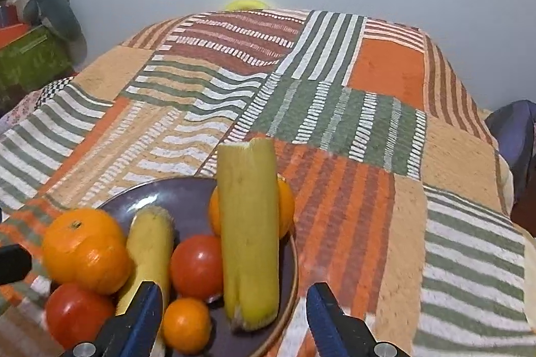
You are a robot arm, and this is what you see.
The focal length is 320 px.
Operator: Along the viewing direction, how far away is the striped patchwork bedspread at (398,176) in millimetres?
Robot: 300 millimeters
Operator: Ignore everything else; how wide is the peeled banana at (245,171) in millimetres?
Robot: 31 millimeters
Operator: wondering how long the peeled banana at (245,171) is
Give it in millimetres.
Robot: 106 millimeters
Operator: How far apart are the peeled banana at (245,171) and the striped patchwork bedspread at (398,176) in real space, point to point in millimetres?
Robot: 218 millimeters
